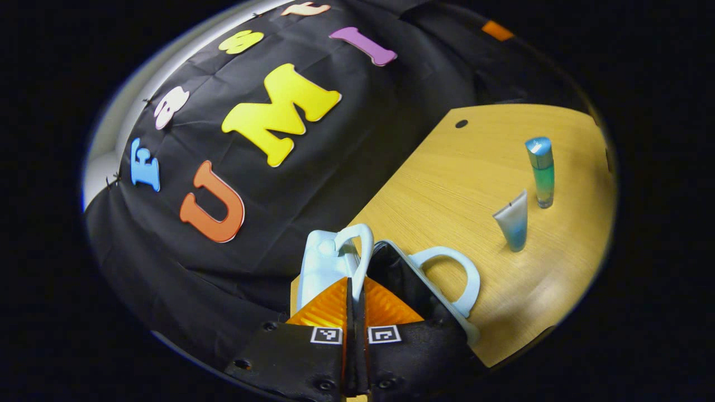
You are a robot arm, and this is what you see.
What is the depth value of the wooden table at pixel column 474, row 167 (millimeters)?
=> 362 millimeters.
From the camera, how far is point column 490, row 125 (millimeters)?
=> 379 millimeters.
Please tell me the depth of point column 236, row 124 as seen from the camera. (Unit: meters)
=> 0.444 meters.
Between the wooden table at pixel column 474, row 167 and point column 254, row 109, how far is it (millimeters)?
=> 679 millimeters.
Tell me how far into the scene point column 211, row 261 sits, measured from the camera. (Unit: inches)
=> 22.2 inches.
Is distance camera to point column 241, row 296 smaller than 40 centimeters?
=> No.
